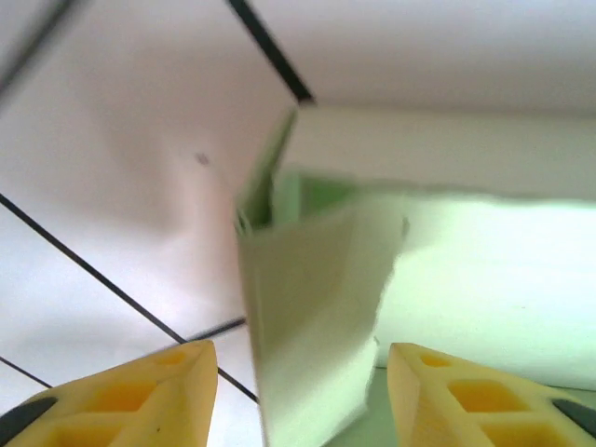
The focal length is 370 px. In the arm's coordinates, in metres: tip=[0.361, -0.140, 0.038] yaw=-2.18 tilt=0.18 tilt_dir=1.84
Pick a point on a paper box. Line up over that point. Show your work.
Paper box: pixel (438, 232)
Going straight down, the gripper lands at: (312, 276)
Offset right in the picture ≈ 0.035 m
Offset up in the picture ≈ 0.021 m
Picture right, in the arm's axes = (cos(yaw), sin(yaw)) = (cos(-2.18), sin(-2.18)) = (-0.572, -0.820)
Picture up, in the arm's axes = (-sin(yaw), cos(yaw)) = (0.820, -0.572)
Move = offset right × picture right + offset up × picture up = 0.035 × (-0.572, -0.820) + 0.021 × (0.820, -0.572) = (-0.003, -0.041) m
New position = tip + move = (0.361, -0.140) + (-0.003, -0.041) = (0.358, -0.181) m
Distance to move = √((-0.003)² + (-0.041)²) = 0.041 m
Lined up to begin with (within 0.02 m)? 0.041 ≥ 0.02, so no
